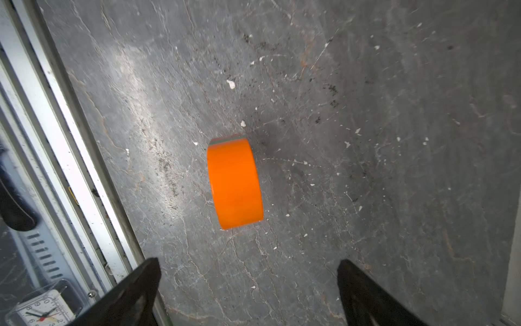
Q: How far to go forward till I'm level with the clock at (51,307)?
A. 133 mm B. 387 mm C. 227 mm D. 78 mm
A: D
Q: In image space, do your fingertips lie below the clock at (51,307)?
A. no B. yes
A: A
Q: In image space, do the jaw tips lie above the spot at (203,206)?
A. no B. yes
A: A
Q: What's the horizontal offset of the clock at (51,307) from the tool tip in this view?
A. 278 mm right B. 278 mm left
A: B
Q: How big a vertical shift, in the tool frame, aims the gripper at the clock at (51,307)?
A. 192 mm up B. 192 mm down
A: B
